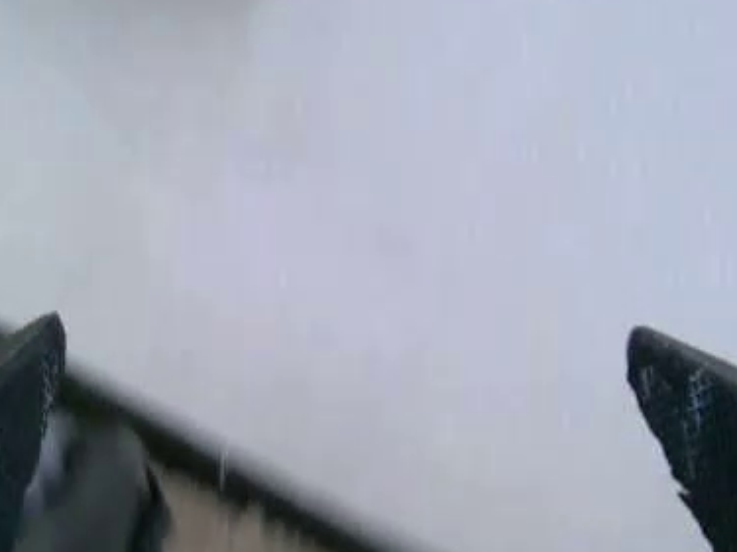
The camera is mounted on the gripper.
distance camera pixel (429,142)
Answer in meters. A rough figure will do.
=> roughly 0.40 m
Tell me how far into the scene pixel (655,46) sits, measured from the camera. Answer in meters. A rough figure will do.
=> roughly 0.36 m
Please give distance of pixel (399,44) from pixel (696,234). Answer in meters. A rough figure will do.
=> roughly 0.20 m
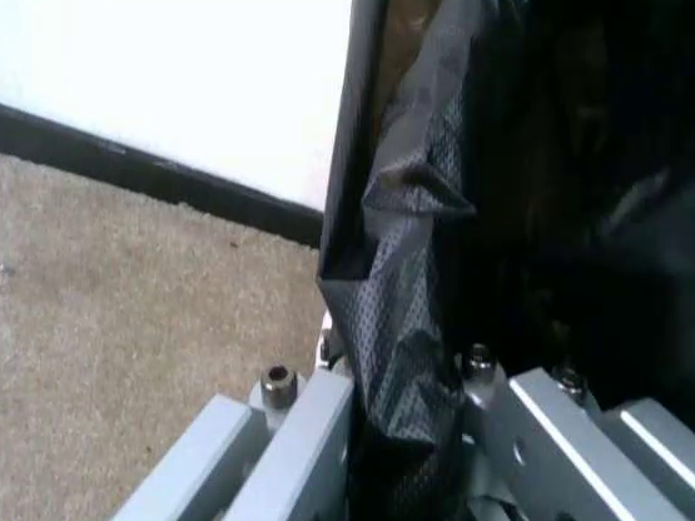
distance camera pixel (208,114)
Answer in meters. A rough figure will do.
=> roughly 0.48 m
Tell me how far into the scene pixel (207,236) sits, measured from the camera. Answer in meters. A rough figure will do.
=> roughly 0.54 m
Please give distance of pixel (251,435) from pixel (242,294). Answer in meters. A rough figure will do.
=> roughly 0.45 m
